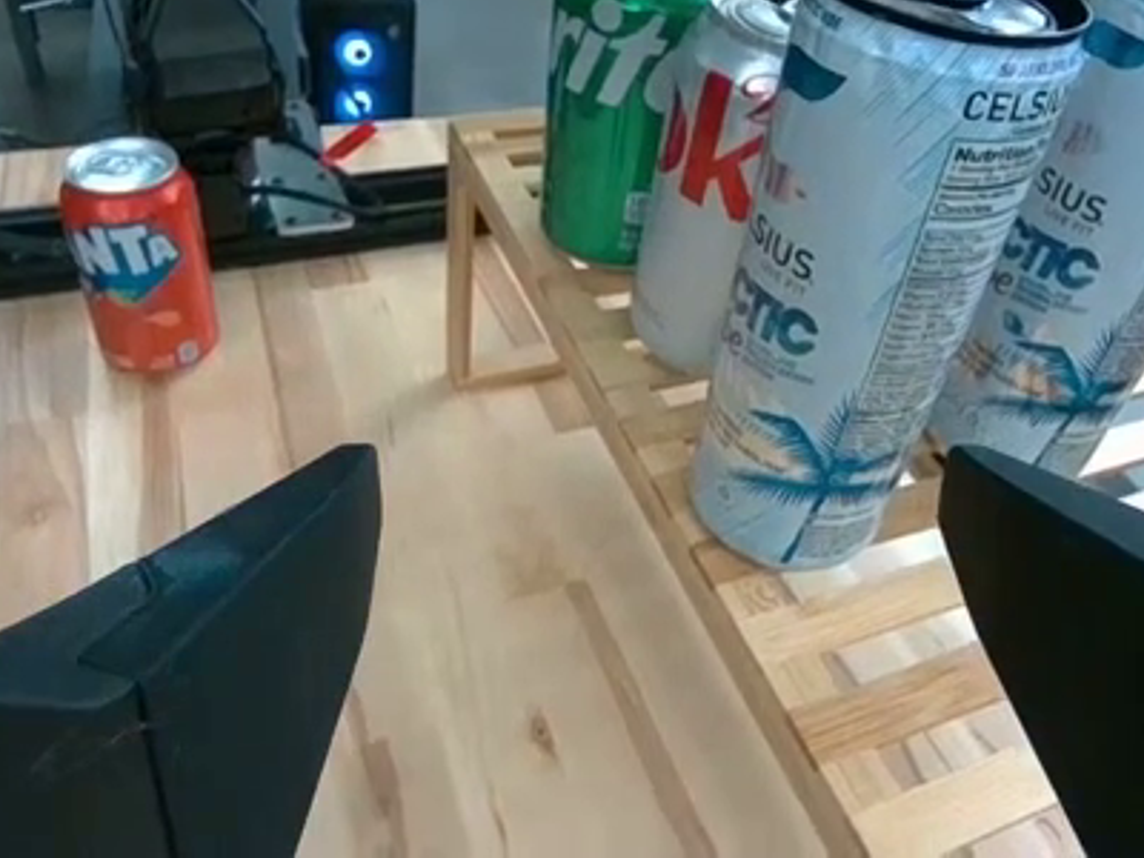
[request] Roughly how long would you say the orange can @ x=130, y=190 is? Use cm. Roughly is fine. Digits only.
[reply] 13
